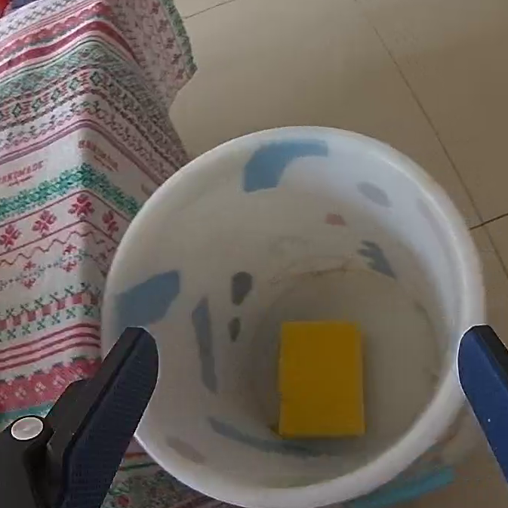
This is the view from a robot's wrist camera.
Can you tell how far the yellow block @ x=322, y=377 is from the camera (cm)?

33.2 cm

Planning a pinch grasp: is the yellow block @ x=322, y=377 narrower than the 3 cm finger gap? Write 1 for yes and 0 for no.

0

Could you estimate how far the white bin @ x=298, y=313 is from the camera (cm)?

38.5 cm

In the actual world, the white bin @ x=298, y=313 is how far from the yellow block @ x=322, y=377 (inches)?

2.7 in

